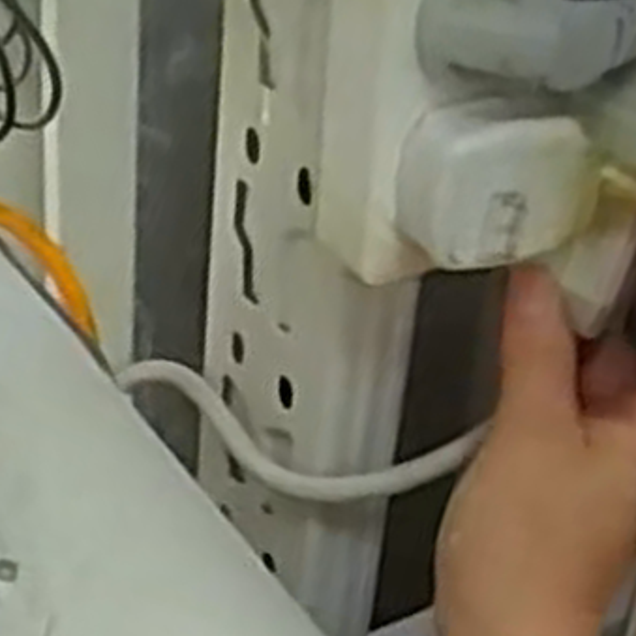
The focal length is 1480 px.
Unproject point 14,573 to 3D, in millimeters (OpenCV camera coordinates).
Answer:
(-65, 55, 314)

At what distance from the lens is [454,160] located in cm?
37.5

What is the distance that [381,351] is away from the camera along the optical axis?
47.7 cm

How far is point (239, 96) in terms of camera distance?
471 millimetres

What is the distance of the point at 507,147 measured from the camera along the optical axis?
14.97 inches

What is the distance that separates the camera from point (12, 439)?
1.186 ft

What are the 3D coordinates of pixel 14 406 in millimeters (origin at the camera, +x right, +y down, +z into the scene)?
(-78, 23, 379)

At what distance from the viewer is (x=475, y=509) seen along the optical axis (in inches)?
16.33

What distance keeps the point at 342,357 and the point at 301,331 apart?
0.060 feet

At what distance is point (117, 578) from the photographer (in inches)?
12.82

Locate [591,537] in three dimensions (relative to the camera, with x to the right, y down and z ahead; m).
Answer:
(0.075, 0.060, 0.401)

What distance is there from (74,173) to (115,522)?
0.20 m

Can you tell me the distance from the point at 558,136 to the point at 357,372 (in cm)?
12.0

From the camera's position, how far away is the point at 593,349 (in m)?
0.46

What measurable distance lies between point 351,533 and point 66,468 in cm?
17.7

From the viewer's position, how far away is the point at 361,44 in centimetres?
38.3

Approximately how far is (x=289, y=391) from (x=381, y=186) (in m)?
0.11

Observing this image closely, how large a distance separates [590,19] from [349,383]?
0.15 meters
